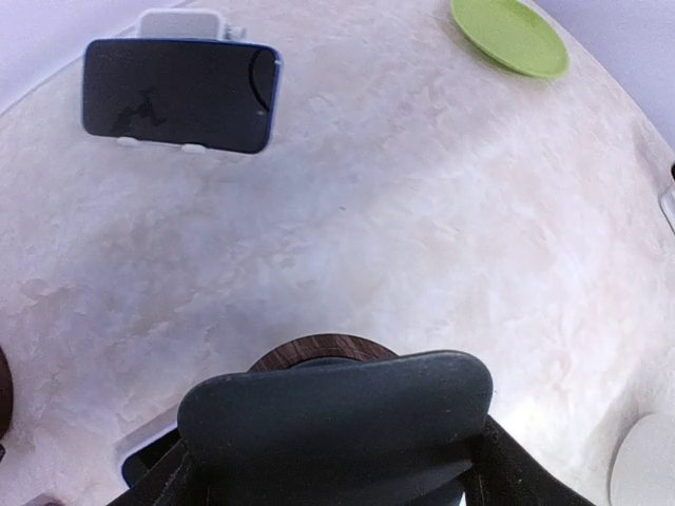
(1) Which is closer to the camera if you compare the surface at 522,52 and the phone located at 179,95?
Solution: The phone located at 179,95 is closer.
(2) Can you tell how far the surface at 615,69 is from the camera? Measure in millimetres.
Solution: That's 402 mm.
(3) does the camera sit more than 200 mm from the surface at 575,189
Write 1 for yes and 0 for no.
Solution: 1
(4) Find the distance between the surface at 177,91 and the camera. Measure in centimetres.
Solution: Close to 20.8 cm.
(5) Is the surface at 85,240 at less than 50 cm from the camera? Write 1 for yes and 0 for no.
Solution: 1
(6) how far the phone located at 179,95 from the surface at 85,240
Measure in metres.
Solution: Estimated: 0.123 m.
